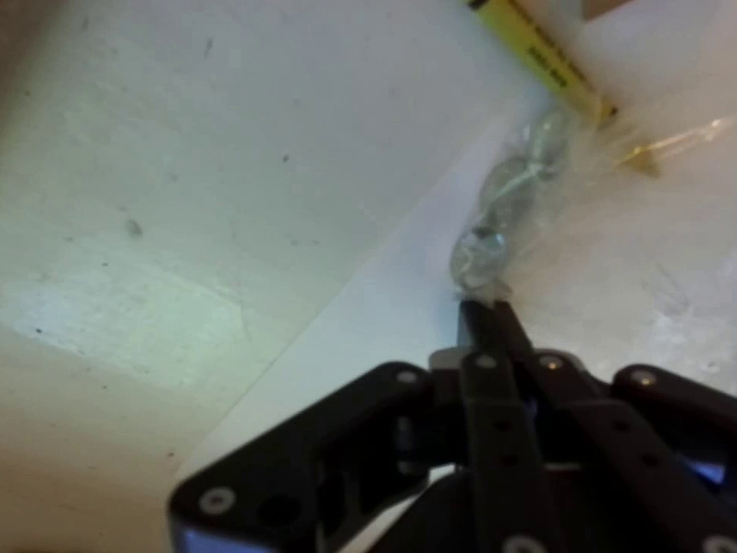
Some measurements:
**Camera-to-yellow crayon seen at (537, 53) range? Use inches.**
5.2 inches.

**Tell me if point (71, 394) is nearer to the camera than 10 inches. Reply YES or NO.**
YES.

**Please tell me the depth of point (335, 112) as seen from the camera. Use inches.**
5.3 inches.

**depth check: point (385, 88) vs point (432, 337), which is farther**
Point (432, 337).

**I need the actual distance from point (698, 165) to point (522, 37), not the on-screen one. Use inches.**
2.7 inches.

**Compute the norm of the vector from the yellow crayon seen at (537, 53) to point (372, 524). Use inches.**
4.4 inches.

